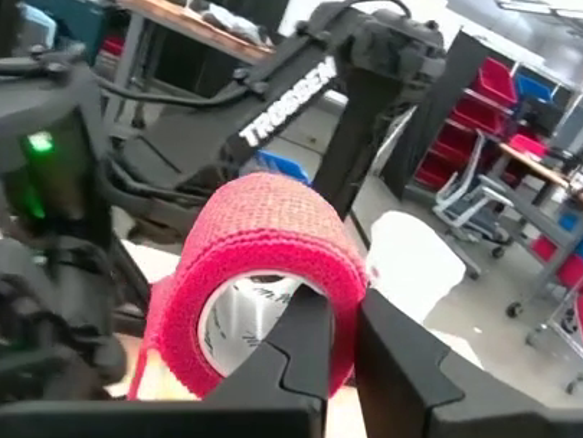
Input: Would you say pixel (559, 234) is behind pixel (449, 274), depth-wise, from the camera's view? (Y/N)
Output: Y
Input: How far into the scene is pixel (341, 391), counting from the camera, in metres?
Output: 0.58 m
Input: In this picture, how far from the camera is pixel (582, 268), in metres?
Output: 2.94 m
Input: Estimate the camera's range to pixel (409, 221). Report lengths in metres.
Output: 2.08 m
